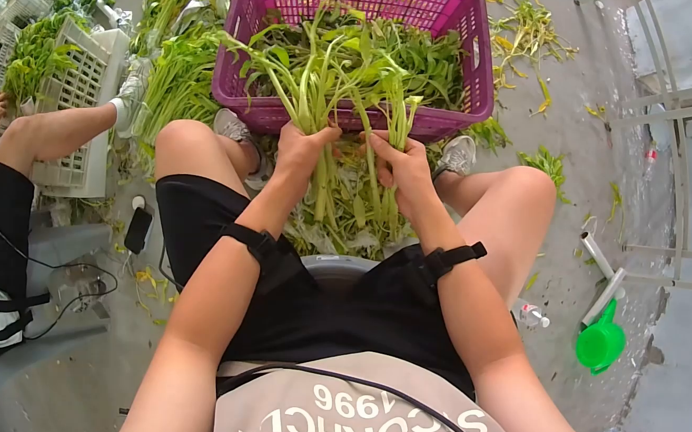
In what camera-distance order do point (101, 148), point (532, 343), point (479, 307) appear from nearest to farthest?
1. point (479, 307)
2. point (101, 148)
3. point (532, 343)

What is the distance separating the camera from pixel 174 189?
1.300 ft

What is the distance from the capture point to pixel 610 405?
107.3 cm

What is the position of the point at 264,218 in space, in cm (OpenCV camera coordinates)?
(-10.6, 0.3, 40.8)

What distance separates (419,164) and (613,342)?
121.6 cm

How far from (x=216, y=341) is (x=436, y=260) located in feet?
1.003

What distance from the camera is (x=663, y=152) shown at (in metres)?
1.102

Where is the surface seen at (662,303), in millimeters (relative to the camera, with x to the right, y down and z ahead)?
(1697, 495, 1065)

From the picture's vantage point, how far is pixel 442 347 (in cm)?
42.8

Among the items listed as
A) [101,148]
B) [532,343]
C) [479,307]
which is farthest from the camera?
[532,343]

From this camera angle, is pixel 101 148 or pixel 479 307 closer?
pixel 479 307

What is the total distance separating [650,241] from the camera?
110.9 cm

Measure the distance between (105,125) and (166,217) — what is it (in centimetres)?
67.7

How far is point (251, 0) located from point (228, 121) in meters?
0.368

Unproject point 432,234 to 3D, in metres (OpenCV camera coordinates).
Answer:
(0.117, 0.025, 0.429)

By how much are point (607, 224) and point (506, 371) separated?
46.85 inches

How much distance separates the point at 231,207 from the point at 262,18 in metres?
0.712

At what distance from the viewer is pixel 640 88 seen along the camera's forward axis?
1100 millimetres

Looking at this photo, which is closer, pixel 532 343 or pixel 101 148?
pixel 101 148

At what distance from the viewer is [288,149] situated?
43.7cm

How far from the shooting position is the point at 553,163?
1029 mm

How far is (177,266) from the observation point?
0.425 m
